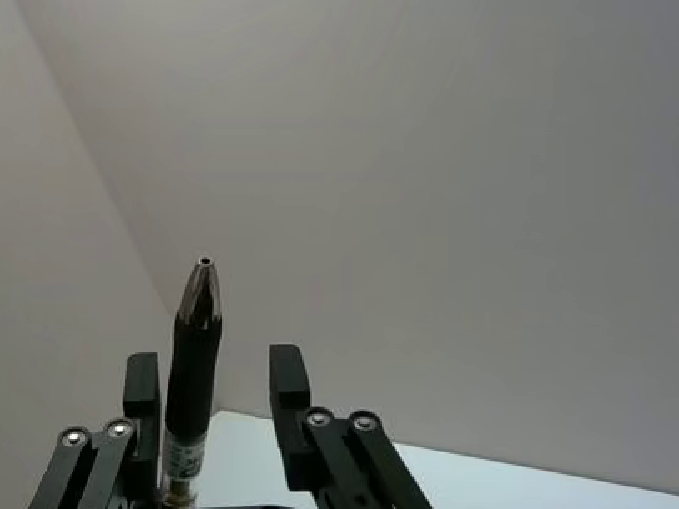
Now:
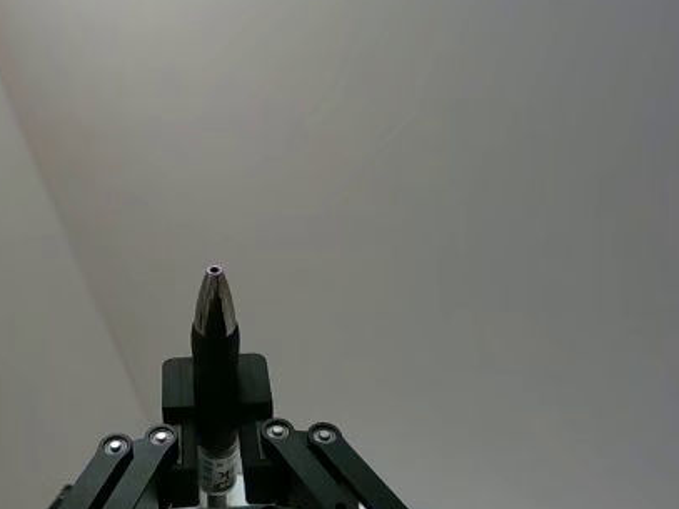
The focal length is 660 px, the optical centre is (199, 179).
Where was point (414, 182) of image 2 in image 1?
[452, 118]
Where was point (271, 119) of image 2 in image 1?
[301, 61]
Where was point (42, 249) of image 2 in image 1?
[78, 205]
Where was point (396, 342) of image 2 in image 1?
[436, 284]
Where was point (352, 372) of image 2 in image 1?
[393, 317]
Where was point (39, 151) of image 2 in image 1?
[70, 108]
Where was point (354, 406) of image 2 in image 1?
[395, 350]
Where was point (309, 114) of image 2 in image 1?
[340, 53]
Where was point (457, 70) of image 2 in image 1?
out of view
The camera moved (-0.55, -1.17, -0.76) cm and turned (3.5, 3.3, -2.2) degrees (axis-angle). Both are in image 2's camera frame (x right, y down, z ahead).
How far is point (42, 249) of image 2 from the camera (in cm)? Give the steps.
In image 1: (78, 205)
Lens distortion: small
With the camera's turn undone = (78, 205) rotated by (-3.5, -3.3, 2.2) degrees = (36, 241)
Disparity in y = 241 − 249 = -8 px, too small to triangulate
Estimated depth ≈ 84.6 cm
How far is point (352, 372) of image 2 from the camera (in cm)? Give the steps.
In image 1: (393, 317)
Lens distortion: small
With the camera's turn undone = (393, 317) rotated by (-3.5, -3.3, 2.2) degrees = (349, 364)
Disparity in y = 364 − 372 = -8 px, too small to triangulate
Estimated depth ≈ 64.5 cm
